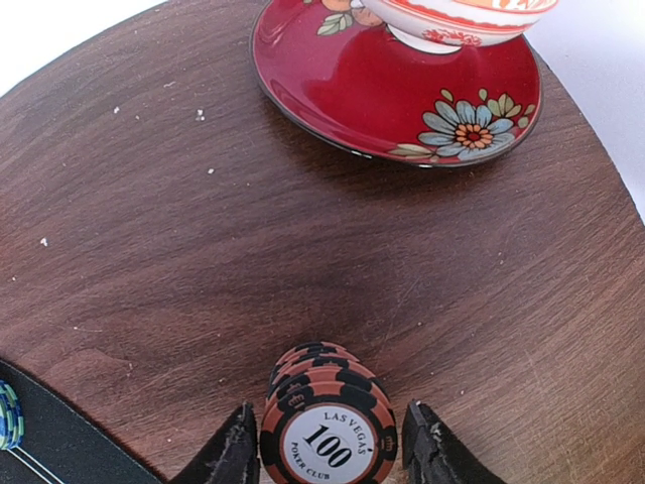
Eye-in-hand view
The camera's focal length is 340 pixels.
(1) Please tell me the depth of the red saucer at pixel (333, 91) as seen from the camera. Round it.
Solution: 16cm
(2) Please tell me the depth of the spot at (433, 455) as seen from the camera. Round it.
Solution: 7cm
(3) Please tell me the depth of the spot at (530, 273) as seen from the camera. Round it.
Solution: 14cm
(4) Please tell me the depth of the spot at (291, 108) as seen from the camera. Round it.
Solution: 14cm
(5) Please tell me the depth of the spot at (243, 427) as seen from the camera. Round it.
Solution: 8cm
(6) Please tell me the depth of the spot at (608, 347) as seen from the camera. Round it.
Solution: 13cm
